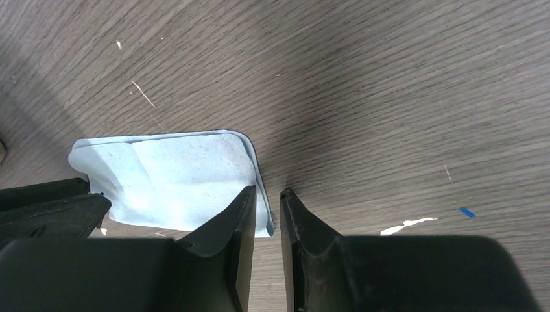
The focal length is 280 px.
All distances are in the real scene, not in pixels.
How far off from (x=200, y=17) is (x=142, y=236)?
0.581 feet

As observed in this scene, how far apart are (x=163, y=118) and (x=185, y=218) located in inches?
2.80

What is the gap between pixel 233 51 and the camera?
118mm

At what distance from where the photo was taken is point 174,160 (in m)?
0.163

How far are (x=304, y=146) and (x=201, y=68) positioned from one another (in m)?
0.059

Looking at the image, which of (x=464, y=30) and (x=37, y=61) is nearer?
(x=464, y=30)

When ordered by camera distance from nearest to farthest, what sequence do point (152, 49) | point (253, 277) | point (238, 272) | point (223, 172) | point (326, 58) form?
1. point (238, 272)
2. point (326, 58)
3. point (152, 49)
4. point (223, 172)
5. point (253, 277)

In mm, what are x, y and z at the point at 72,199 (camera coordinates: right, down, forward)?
(-119, 24, 166)

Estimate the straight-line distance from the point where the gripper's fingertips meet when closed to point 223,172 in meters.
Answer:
0.026

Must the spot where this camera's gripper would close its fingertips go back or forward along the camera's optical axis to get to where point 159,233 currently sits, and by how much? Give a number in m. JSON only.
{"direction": "forward", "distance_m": 0.063}

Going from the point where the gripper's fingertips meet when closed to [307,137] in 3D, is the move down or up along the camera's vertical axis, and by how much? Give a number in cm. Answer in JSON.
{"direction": "up", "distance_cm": 2.8}

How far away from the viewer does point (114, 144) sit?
0.566 ft

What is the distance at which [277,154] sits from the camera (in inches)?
5.46

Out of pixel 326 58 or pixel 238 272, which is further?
pixel 326 58

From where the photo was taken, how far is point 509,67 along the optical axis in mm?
91

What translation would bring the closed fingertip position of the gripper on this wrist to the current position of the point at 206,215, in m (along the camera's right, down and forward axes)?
(-0.038, 0.017, 0.028)

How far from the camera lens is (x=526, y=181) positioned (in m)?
0.108

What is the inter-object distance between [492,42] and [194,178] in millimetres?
147

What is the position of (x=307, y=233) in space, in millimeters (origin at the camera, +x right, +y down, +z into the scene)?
(11, 22, 84)

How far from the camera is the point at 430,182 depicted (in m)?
0.121

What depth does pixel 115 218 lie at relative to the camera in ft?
0.700

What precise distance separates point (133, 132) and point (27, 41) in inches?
2.87

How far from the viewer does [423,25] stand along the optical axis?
93 millimetres

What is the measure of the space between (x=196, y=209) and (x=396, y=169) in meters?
0.120

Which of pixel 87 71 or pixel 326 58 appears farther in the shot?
pixel 87 71

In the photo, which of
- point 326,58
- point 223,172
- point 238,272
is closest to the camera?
point 238,272

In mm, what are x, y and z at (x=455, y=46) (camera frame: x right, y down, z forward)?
(62, -38, 93)
